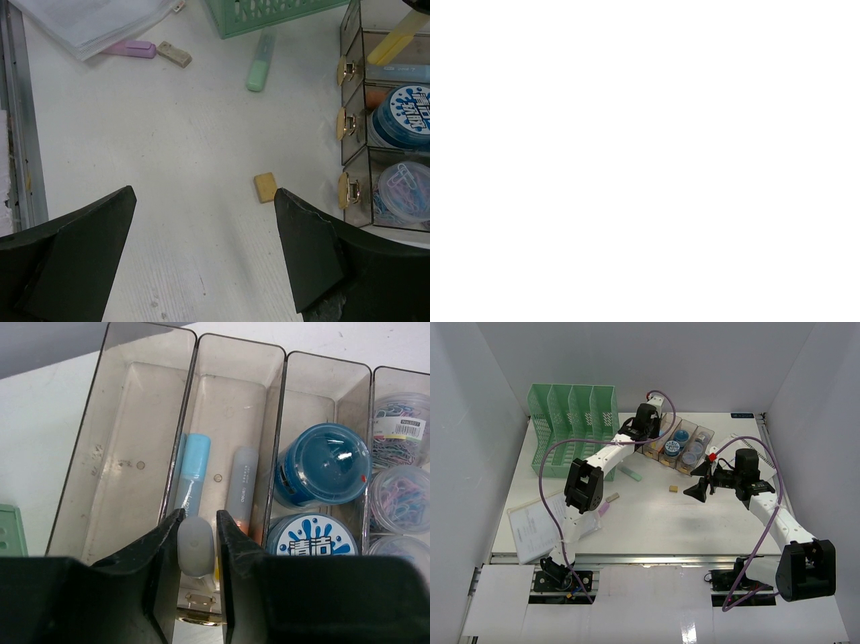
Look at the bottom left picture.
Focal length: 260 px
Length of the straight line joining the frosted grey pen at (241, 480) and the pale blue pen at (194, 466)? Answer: 4.7 centimetres
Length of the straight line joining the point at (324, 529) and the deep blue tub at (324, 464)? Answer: 4.8 centimetres
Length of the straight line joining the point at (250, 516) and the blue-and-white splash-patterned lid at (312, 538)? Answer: 6.8 centimetres
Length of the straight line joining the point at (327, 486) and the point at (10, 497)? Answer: 28.9 centimetres
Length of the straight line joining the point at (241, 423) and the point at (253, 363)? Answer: 6.0 centimetres
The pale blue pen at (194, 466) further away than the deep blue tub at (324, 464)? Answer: Yes
